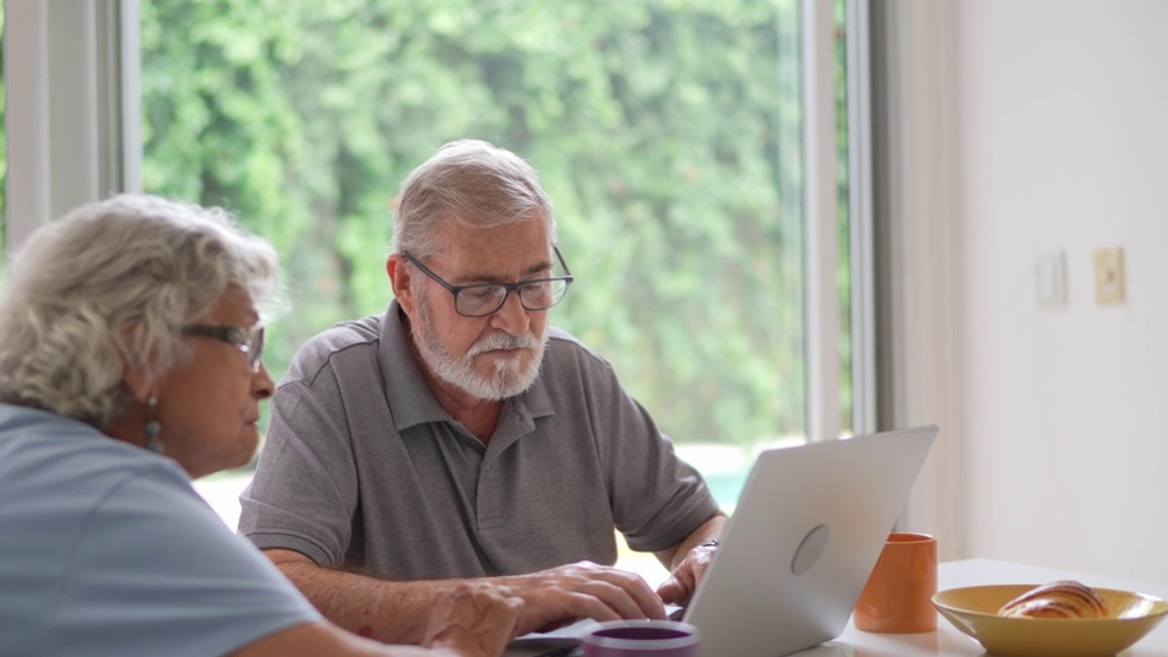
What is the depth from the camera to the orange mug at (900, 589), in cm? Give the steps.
Opposite edges: (895, 532), (895, 634)
Physical size across the line of sight ≈ 10.2 cm
Size in the image = 634 − 532 = 102 px
Focal length ≈ 1330 px
Distance from the camera = focal length × physical size / size in the image = 1330 × 10.2 / 102 = 133.0 cm
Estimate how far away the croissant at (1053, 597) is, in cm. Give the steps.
Opposite edges: (998, 610), (1108, 610)
Physical size across the line of sight ≈ 10.1 cm
Size in the image = 1108 − 998 = 110 px
Distance from the camera = focal length × physical size / size in the image = 1330 × 10.1 / 110 = 122.1 cm
